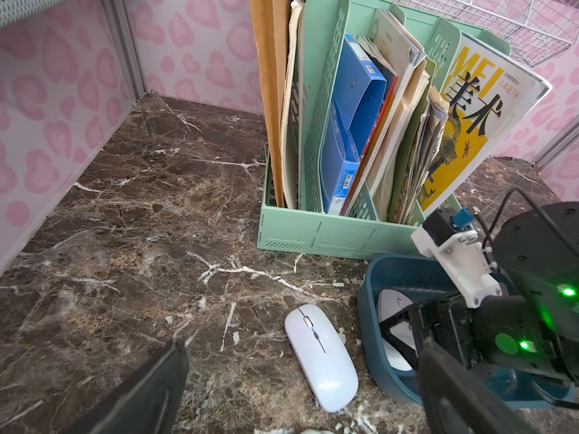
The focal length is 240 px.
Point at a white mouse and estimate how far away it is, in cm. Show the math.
Location: (314, 339)
Endpoints: (302, 366), (344, 346)
Size in pixels = sqrt((344 - 302)**2 + (366 - 346)**2) = 47 px
Actual size ~ 5.5 cm
Depth = focal length * actual size / size in pixels = 240 * 5.5 / 47 = 28.1 cm
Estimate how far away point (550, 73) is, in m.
0.609
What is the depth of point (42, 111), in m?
0.379
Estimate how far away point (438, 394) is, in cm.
8.4
